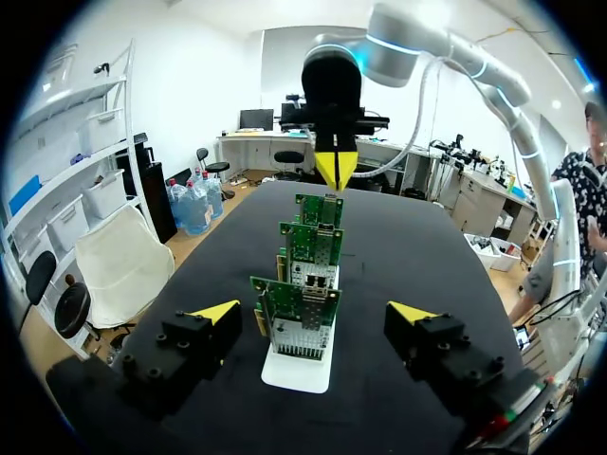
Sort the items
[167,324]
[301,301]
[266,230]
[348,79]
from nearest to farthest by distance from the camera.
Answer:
[167,324]
[301,301]
[348,79]
[266,230]

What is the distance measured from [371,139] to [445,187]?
1.14 metres

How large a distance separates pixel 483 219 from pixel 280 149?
2.95m

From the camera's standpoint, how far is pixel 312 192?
2.134 ft

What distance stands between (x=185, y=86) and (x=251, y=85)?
1.33 metres

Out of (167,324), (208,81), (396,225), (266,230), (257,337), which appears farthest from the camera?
(208,81)

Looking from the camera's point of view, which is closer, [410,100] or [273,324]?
[273,324]

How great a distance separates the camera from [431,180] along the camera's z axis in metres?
2.29

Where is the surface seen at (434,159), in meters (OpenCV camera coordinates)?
(1.604, -0.946, 2.139)

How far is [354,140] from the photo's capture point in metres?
0.20

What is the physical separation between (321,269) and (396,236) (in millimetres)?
317

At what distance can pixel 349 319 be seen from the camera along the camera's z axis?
27.1cm

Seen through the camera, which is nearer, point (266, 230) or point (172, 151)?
point (266, 230)

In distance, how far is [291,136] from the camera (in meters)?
2.25

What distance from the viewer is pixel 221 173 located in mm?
2688

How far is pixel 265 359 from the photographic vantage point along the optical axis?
8.26 inches

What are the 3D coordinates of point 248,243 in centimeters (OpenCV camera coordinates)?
(-13.7, 2.4, 40.9)

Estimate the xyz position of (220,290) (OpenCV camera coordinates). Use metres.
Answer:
(-0.152, 0.097, 0.296)

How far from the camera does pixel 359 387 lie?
0.18 m

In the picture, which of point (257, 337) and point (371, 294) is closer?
point (257, 337)

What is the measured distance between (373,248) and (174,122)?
2.40 metres

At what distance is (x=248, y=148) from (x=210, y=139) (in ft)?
2.96

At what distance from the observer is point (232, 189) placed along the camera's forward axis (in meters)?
2.59
